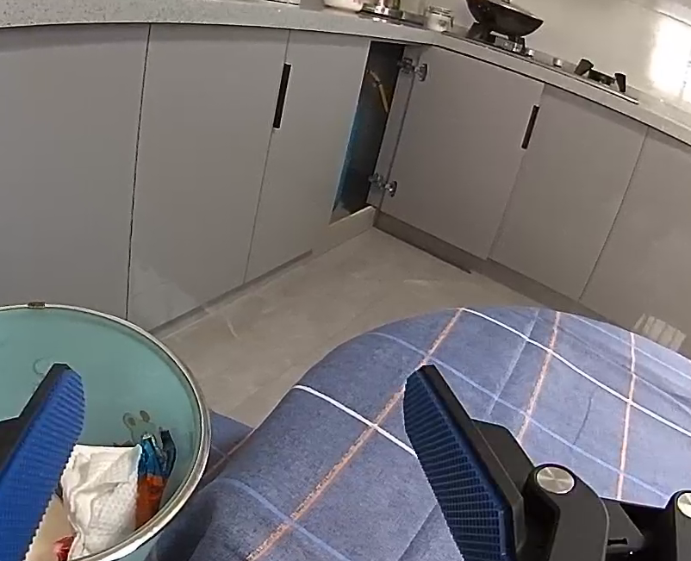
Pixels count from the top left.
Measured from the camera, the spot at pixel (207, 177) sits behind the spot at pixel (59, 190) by 31.0 cm.
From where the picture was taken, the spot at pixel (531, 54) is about 177.4 cm away.
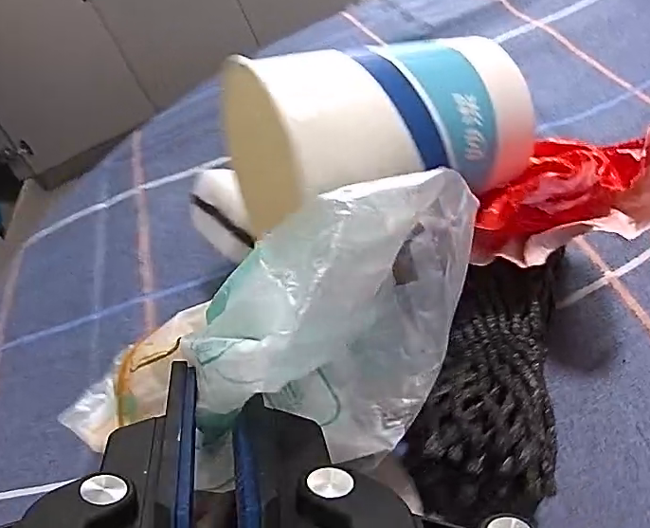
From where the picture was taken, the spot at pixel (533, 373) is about 15.6 cm away.
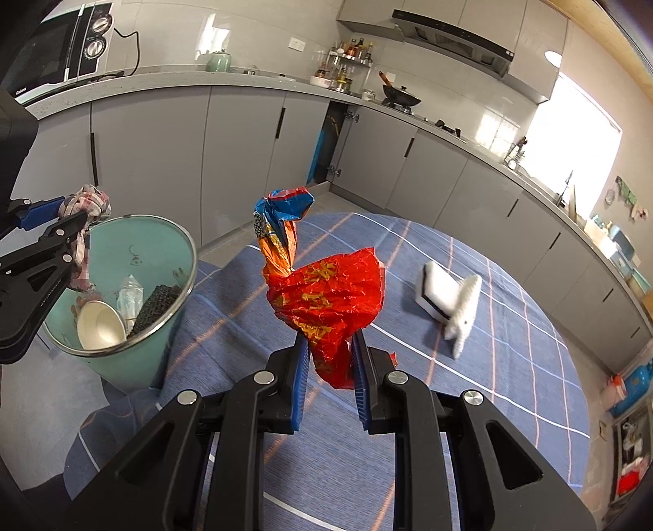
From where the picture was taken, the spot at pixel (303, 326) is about 10.7 cm away.
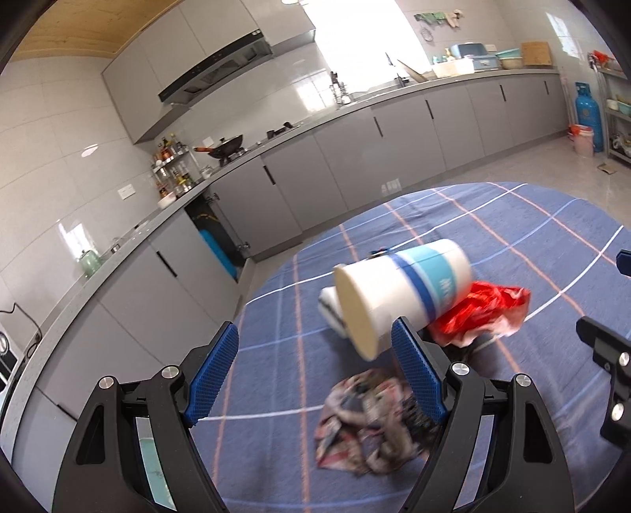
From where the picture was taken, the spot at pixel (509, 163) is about 136.7 cm away.
